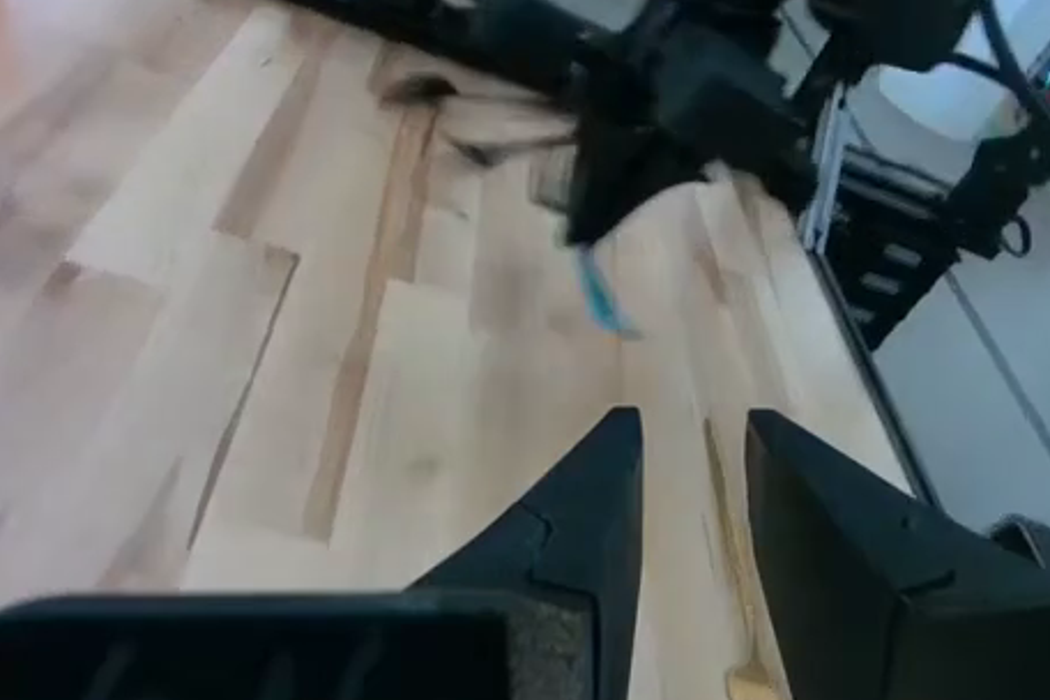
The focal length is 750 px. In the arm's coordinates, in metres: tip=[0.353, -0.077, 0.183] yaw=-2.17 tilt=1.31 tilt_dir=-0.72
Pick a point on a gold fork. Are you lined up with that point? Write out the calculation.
Gold fork: pixel (747, 680)
Where the gripper would land if it went straight down: below the picture
Gap right in the picture ≈ 0.128 m
Gap up in the picture ≈ 0.078 m
Picture right, in the arm's axes = (cos(yaw), sin(yaw)) = (cos(-2.17), sin(-2.17)) = (-0.564, -0.826)
Picture up, in the arm's axes = (-sin(yaw), cos(yaw)) = (0.826, -0.564)
Move = gap right * picture right + gap up * picture up = 0.128 * (-0.564, -0.826) + 0.078 * (0.826, -0.564) = (-0.008, -0.150) m
Goal = tip + move = (0.353, -0.077) + (-0.008, -0.150) = (0.345, -0.227) m
Length of the move = sqrt((-0.008)^2 + (-0.150)^2) = 0.150 m
Lined up (within 0.02 m)? 0.150 >= 0.02, so no
